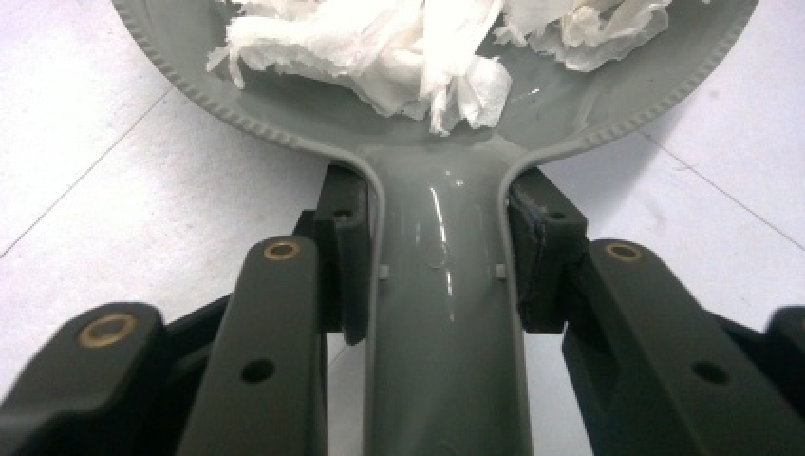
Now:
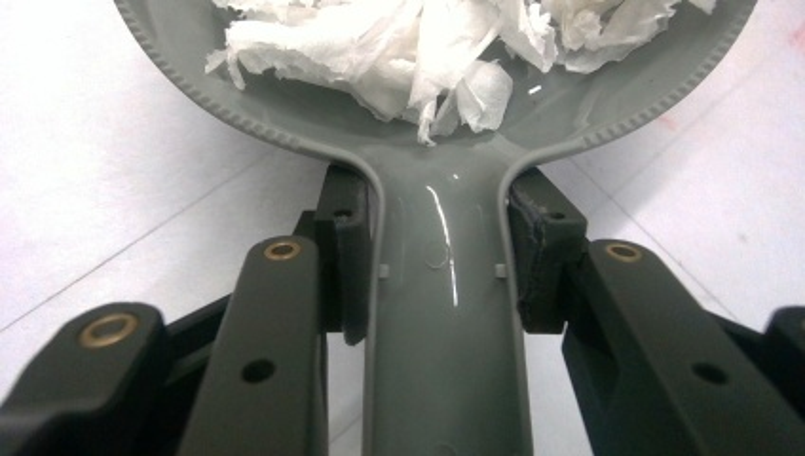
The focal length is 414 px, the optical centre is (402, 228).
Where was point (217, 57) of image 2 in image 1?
moved
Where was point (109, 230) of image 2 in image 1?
out of view
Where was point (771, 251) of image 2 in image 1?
[744, 100]
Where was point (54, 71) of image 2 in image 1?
out of view
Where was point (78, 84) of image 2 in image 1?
out of view
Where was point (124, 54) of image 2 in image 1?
out of view
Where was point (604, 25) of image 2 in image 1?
moved
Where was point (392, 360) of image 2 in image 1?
moved
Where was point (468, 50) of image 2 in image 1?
out of view
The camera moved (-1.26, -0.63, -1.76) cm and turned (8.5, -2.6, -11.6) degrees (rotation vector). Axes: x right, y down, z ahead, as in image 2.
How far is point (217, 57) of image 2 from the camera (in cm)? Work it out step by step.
In image 1: it moved, so can't triangulate
Estimated depth ≈ 10.4 cm
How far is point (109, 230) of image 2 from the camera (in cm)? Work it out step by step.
In image 1: out of view, so can't triangulate
Estimated depth ≈ 14.3 cm
